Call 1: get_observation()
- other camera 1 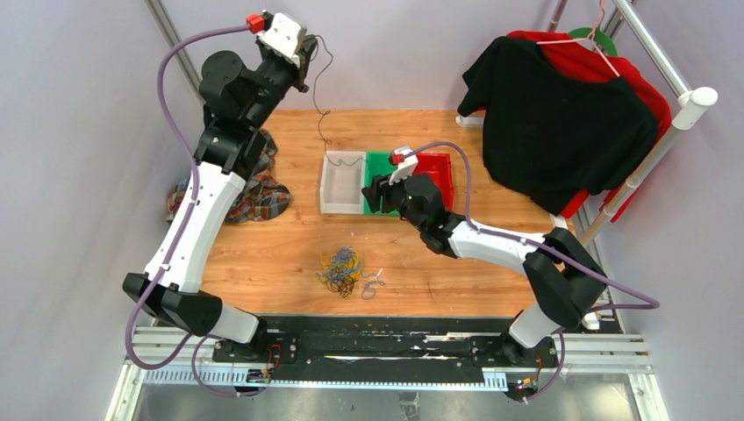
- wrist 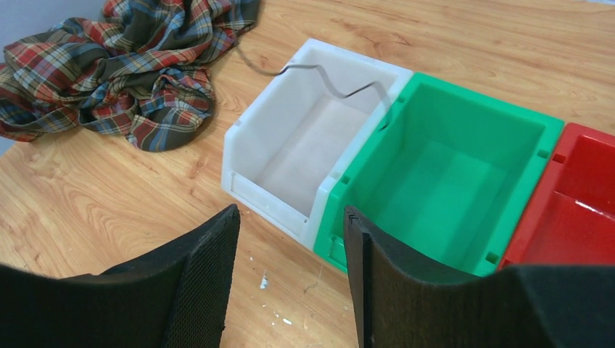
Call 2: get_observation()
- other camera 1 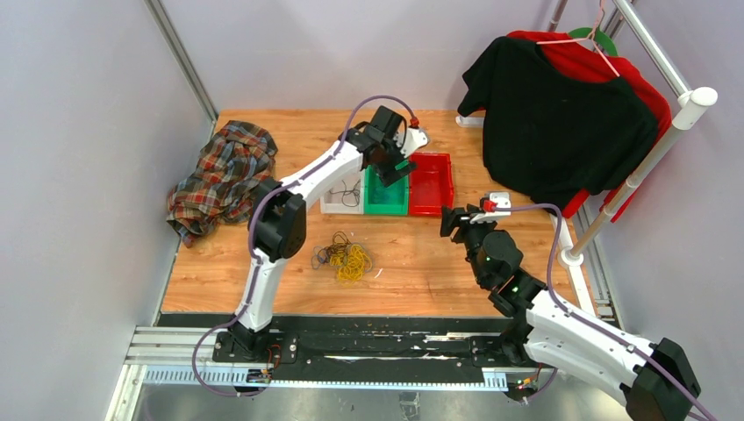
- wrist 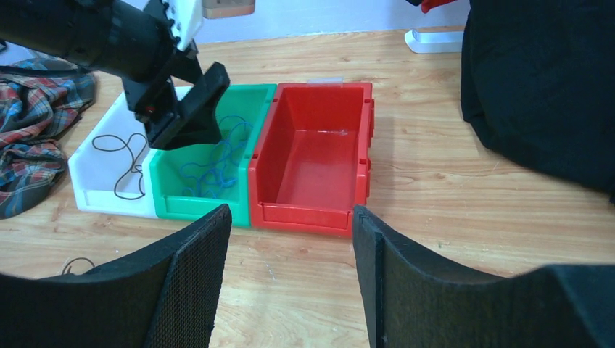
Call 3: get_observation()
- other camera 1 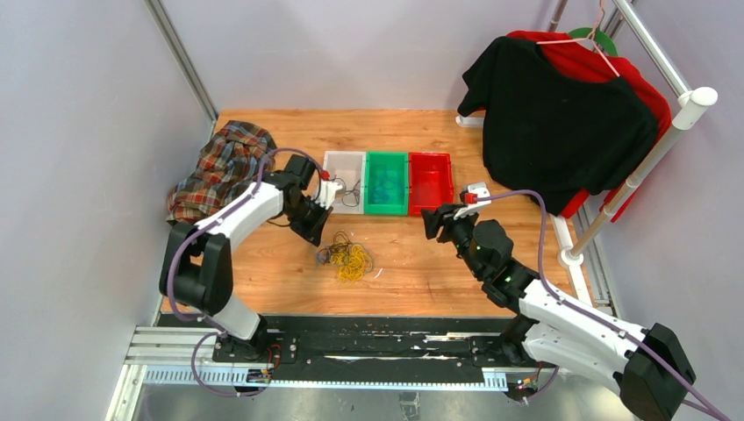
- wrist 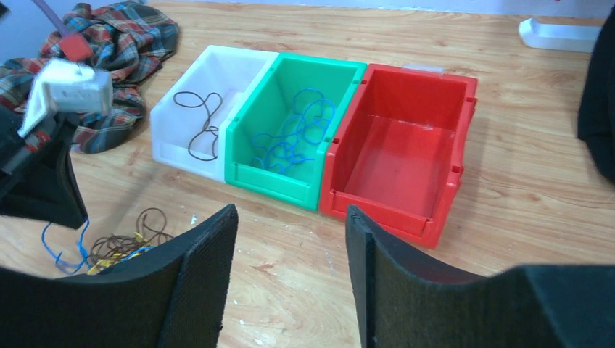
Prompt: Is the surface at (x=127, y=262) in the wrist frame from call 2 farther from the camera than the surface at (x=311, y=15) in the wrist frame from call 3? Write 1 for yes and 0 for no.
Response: 0

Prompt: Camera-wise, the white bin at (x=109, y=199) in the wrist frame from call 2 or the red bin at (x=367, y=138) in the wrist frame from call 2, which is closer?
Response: the red bin

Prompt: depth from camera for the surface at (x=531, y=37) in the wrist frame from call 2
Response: 0.303 meters

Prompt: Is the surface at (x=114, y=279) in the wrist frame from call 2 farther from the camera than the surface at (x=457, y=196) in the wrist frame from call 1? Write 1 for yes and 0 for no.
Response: 0

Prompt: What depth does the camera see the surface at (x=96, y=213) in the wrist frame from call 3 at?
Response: 0.422 meters

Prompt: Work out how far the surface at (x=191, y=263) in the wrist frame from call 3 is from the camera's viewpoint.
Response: 0.087 meters

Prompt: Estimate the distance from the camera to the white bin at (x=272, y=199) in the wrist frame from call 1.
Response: 0.290 meters

